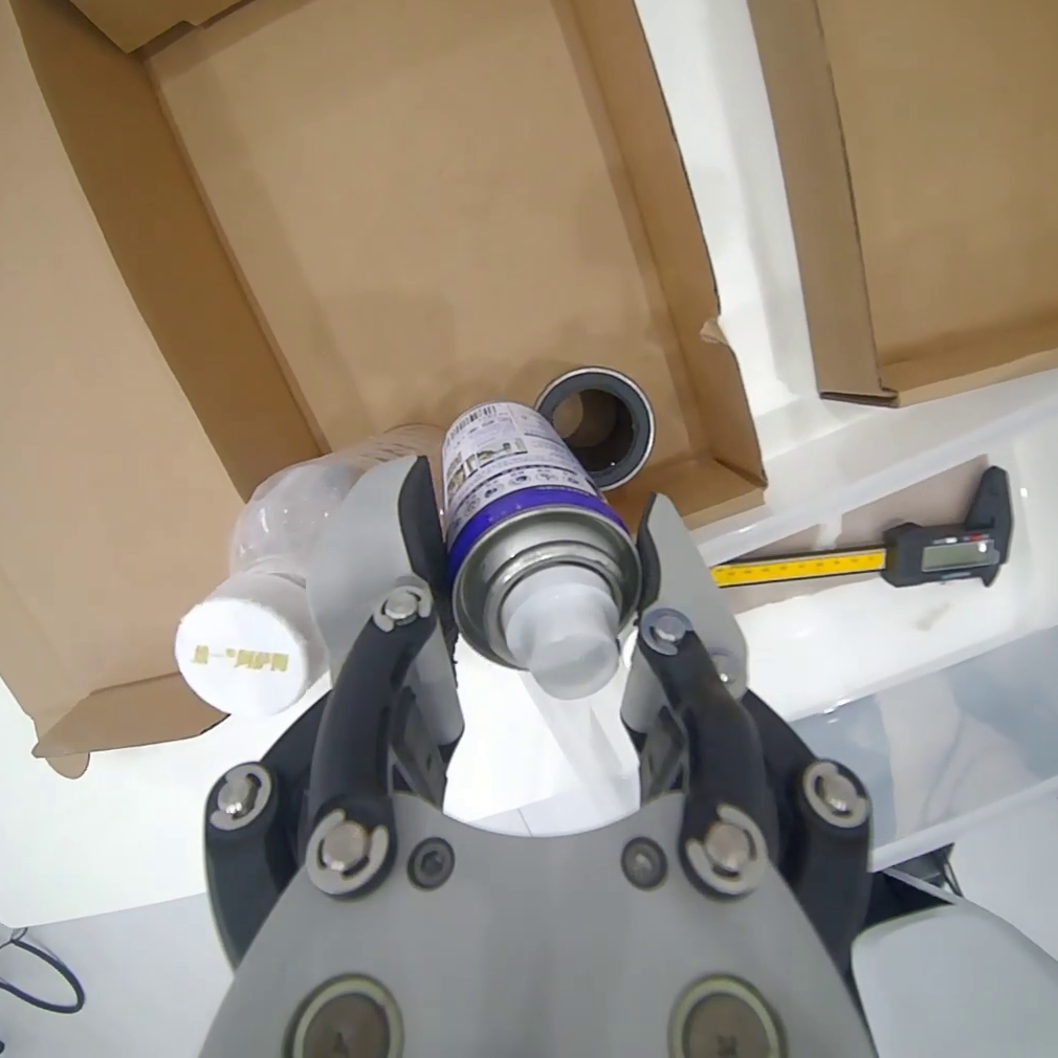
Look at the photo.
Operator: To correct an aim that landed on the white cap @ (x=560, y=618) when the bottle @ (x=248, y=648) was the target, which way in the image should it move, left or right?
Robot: left
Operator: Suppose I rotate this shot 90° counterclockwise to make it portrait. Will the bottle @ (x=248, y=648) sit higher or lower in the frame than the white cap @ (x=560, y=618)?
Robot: lower
